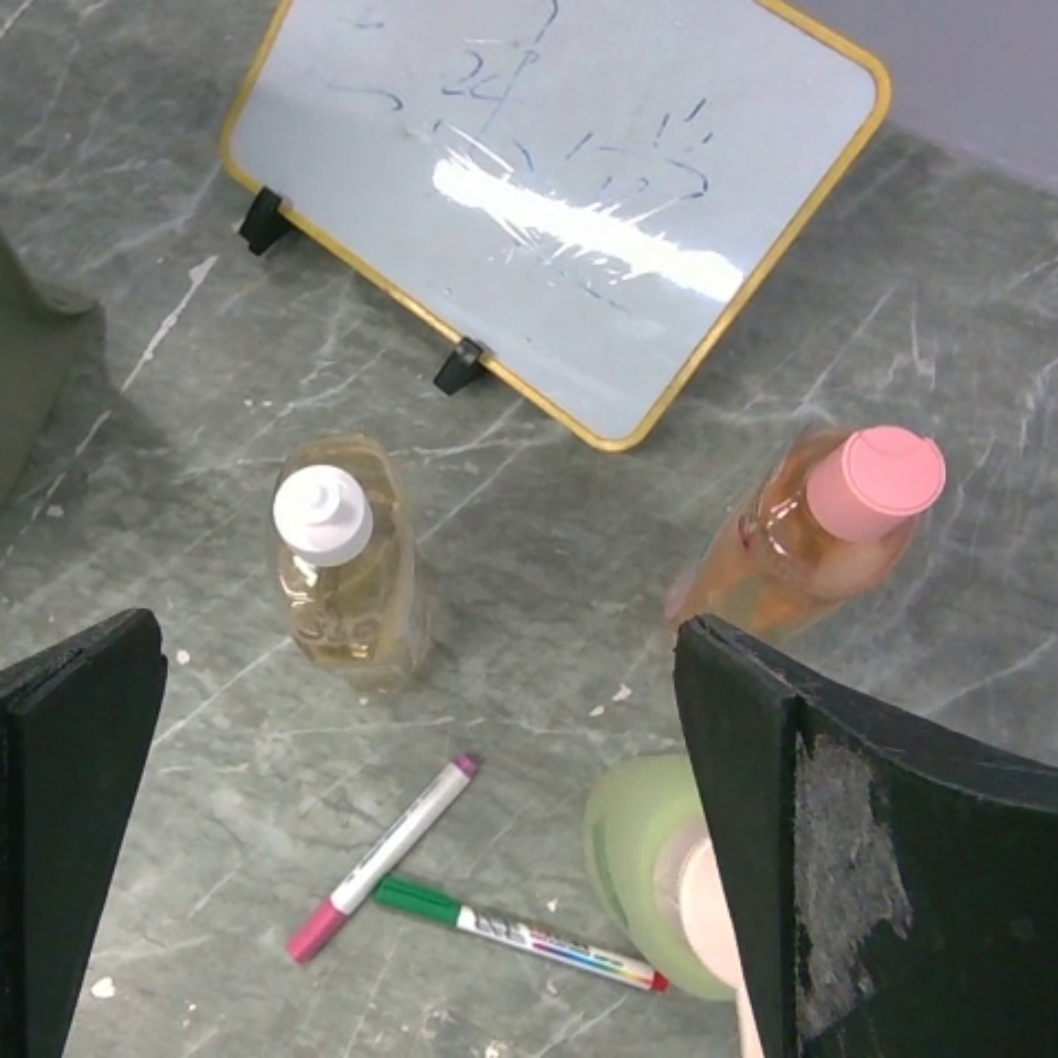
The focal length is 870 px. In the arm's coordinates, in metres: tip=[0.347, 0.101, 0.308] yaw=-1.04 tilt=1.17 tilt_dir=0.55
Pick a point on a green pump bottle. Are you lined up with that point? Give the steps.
Green pump bottle: at (666, 860)
Going straight down, the gripper lands at: (470, 724)
Offset right in the picture ≈ 0.065 m
Offset up in the picture ≈ -0.051 m
Picture right, in the arm's axes = (cos(yaw), sin(yaw)) = (cos(-1.04), sin(-1.04)) = (0.506, -0.862)
Picture up, in the arm's axes = (-sin(yaw), cos(yaw)) = (0.862, 0.506)
Move = offset right · picture right + offset up · picture up = 0.065 · (0.506, -0.862) + (-0.051) · (0.862, 0.506) = (-0.011, -0.082) m
New position = tip + move = (0.347, 0.101) + (-0.011, -0.082) = (0.336, 0.019) m
Distance to move = √((-0.011)² + (-0.082)²) = 0.083 m
Lined up (within 0.02 m)? 0.083 ≥ 0.02, so no
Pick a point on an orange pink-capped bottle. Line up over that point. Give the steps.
Orange pink-capped bottle: at (821, 530)
Going straight down, the gripper lands at: (470, 724)
Offset right in the picture ≈ 0.118 m
Offset up in the picture ≈ 0.053 m
Picture right, in the arm's axes = (cos(yaw), sin(yaw)) = (cos(-1.04), sin(-1.04)) = (0.506, -0.862)
Picture up, in the arm's axes = (-sin(yaw), cos(yaw)) = (0.862, 0.506)
Move = offset right · picture right + offset up · picture up = 0.118 · (0.506, -0.862) + 0.053 · (0.862, 0.506) = (0.105, -0.075) m
New position = tip + move = (0.347, 0.101) + (0.105, -0.075) = (0.452, 0.026) m
Distance to move = √(0.105² + (-0.075)²) = 0.129 m
Lined up already (within 0.02 m)? 0.129 ≥ 0.02, so no
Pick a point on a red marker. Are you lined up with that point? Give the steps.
Red marker: at (389, 856)
Going straight down, the gripper lands at: (470, 724)
Offset right in the picture ≈ -0.039 m
Offset up in the picture ≈ -0.063 m
Picture right, in the arm's axes = (cos(yaw), sin(yaw)) = (cos(-1.04), sin(-1.04)) = (0.506, -0.862)
Picture up, in the arm's axes = (-sin(yaw), cos(yaw)) = (0.862, 0.506)
Move = offset right · picture right + offset up · picture up = -0.039 · (0.506, -0.862) + (-0.063) · (0.862, 0.506) = (-0.074, 0.002) m
New position = tip + move = (0.347, 0.101) + (-0.074, 0.002) = (0.273, 0.103) m
Distance to move = √((-0.074)² + 0.002²) = 0.074 m
Lined up (within 0.02 m)? 0.074 ≥ 0.02, so no
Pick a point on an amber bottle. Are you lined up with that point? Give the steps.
Amber bottle: at (347, 563)
Going straight down, the gripper lands at: (470, 724)
Offset right in the picture ≈ -0.039 m
Offset up in the picture ≈ 0.044 m
Picture right, in the arm's axes = (cos(yaw), sin(yaw)) = (cos(-1.04), sin(-1.04)) = (0.506, -0.862)
Picture up, in the arm's axes = (-sin(yaw), cos(yaw)) = (0.862, 0.506)
Move = offset right · picture right + offset up · picture up = -0.039 · (0.506, -0.862) + 0.044 · (0.862, 0.506) = (0.018, 0.056) m
New position = tip + move = (0.347, 0.101) + (0.018, 0.056) = (0.365, 0.157) m
Distance to move = √(0.018² + 0.056²) = 0.059 m
Lined up (within 0.02 m)? 0.059 ≥ 0.02, so no
